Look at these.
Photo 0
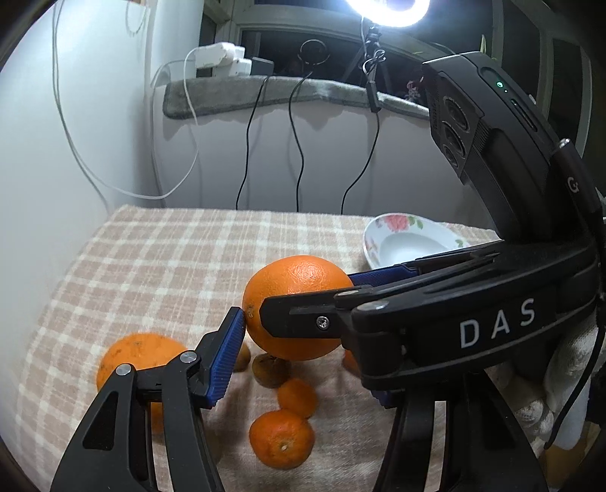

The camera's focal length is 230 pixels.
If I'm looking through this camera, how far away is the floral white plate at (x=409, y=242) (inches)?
11.1
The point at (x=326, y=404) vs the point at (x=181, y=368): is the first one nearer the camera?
No.
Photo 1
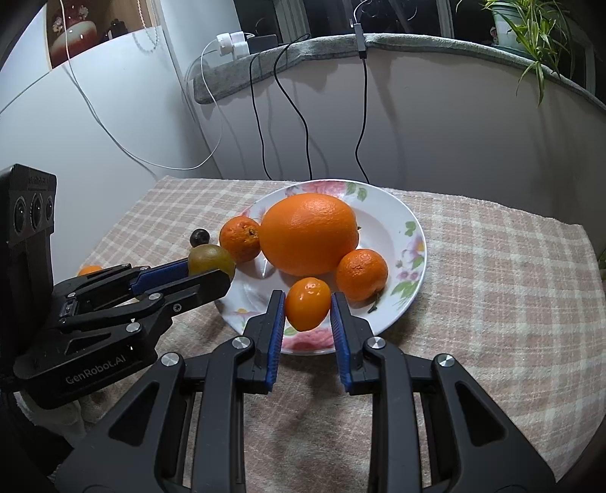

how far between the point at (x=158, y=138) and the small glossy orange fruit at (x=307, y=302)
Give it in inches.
21.8
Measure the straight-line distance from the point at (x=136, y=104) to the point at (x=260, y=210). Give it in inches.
17.6
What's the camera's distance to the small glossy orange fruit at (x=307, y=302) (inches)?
4.4
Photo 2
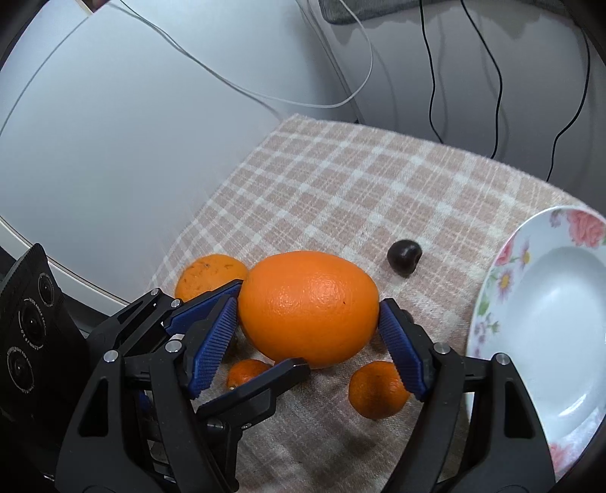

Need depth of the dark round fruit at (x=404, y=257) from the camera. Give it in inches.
5.8
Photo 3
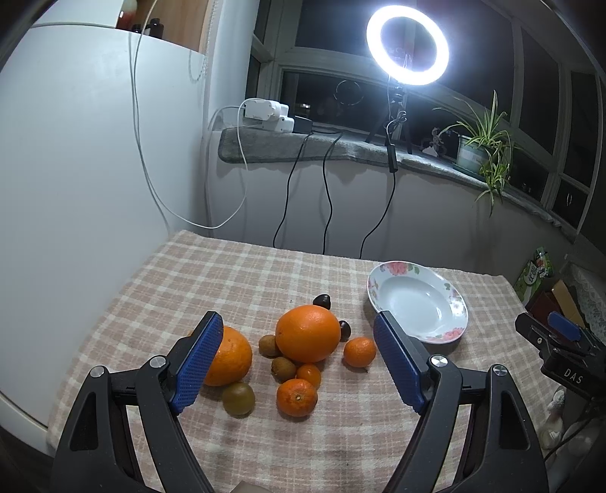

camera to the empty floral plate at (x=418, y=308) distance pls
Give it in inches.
12.9
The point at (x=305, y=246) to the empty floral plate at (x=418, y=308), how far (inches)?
14.8
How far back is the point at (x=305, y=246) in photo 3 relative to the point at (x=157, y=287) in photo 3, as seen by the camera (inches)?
13.3
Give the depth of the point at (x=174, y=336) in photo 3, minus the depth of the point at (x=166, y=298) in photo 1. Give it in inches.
5.5
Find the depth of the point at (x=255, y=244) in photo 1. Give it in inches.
7.3
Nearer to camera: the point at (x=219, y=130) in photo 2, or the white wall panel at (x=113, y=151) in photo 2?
white wall panel at (x=113, y=151) in photo 2
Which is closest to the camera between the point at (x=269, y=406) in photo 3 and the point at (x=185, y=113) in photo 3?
point at (x=269, y=406) in photo 3
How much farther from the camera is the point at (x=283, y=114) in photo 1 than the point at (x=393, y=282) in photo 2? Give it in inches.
10.8
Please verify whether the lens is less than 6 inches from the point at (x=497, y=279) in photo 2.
Yes.
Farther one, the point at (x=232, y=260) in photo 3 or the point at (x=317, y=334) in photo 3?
point at (x=232, y=260) in photo 3
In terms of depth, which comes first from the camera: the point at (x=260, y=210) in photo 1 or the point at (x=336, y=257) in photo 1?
point at (x=336, y=257) in photo 1
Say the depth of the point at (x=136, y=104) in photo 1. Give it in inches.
13.9
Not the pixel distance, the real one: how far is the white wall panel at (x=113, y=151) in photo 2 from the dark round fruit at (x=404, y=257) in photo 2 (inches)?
14.6
